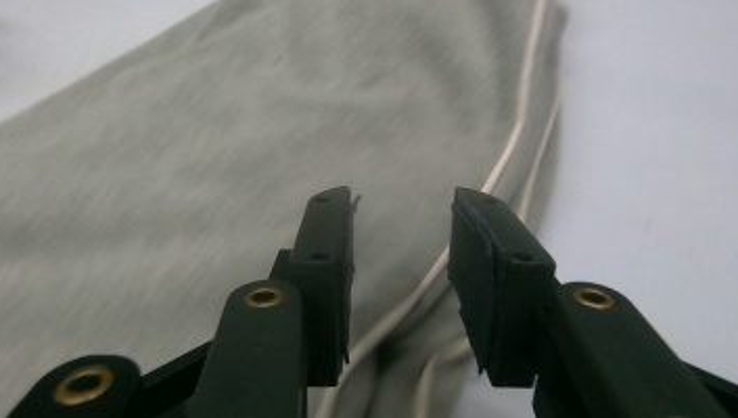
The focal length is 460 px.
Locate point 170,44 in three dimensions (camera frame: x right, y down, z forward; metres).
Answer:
(-0.110, -0.091, 0.252)

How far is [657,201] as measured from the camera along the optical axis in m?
0.16

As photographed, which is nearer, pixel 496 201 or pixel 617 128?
pixel 496 201

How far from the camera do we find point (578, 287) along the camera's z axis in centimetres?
7.4

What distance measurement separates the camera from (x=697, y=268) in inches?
5.69

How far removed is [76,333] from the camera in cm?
14.4

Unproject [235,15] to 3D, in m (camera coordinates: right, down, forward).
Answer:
(-0.079, -0.114, 0.267)

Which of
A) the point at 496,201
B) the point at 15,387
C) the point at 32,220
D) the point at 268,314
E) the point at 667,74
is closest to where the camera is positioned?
the point at 268,314

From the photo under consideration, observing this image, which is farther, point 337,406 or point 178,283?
point 178,283

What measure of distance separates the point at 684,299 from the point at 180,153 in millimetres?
193

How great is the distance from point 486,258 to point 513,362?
18 mm

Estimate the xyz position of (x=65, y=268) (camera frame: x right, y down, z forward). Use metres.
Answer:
(-0.108, 0.021, 0.160)

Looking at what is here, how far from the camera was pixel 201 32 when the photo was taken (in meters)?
0.26

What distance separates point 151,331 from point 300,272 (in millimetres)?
92

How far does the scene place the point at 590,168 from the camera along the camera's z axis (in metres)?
0.17

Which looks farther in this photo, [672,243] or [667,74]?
[667,74]

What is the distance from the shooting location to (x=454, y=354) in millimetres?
114

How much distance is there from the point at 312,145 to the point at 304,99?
0.105ft

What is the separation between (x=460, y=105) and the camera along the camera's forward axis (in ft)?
0.65

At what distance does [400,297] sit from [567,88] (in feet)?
0.45

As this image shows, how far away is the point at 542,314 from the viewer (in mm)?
73

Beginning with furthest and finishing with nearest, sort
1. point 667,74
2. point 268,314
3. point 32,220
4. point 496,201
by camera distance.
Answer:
point 667,74
point 32,220
point 496,201
point 268,314

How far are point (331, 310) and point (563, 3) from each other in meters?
0.24
